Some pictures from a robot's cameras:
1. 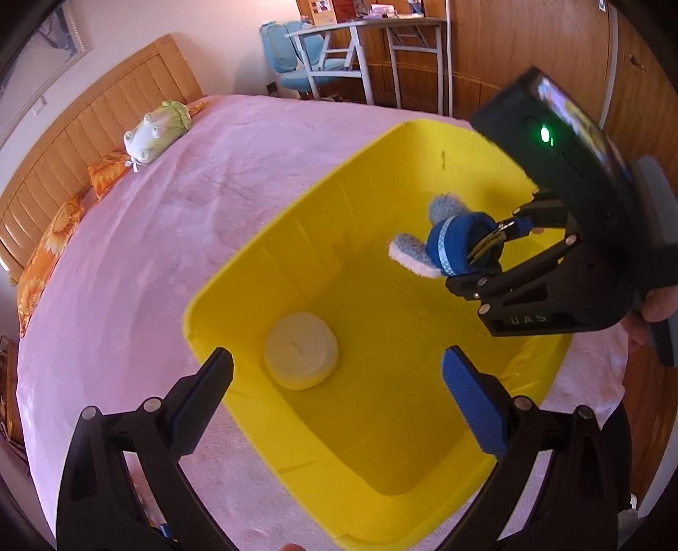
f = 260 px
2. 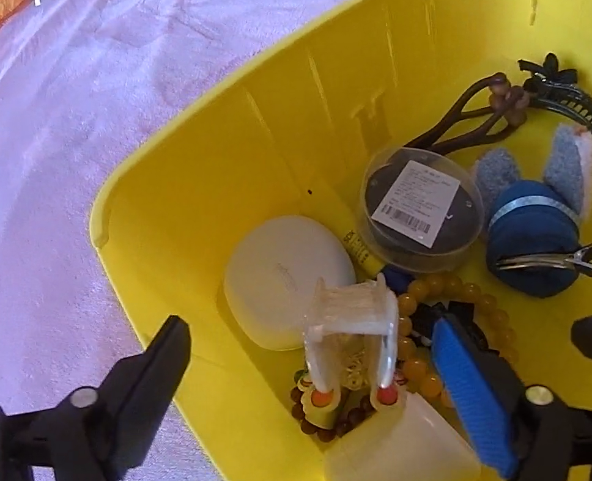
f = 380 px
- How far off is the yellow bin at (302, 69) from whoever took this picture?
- I'd estimate 18.2 cm.
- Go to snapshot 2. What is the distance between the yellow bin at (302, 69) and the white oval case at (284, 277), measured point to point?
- Estimated: 11.4 cm.
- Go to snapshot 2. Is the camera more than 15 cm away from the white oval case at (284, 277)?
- Yes.
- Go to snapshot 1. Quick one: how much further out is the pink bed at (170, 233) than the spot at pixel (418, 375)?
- 21.7 cm behind.
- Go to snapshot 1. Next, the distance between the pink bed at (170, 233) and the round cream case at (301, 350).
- Estimated: 39.3 cm.
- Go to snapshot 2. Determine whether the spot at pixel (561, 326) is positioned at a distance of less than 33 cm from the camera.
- Yes.
